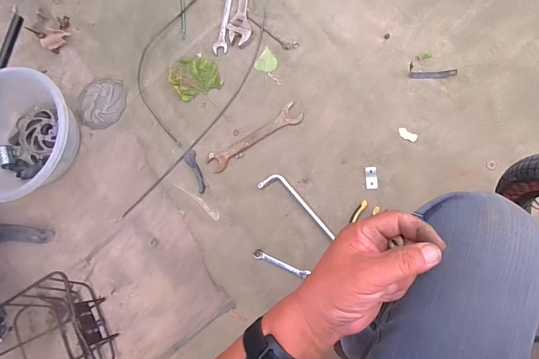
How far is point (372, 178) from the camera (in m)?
0.801
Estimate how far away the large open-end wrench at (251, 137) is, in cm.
85.4
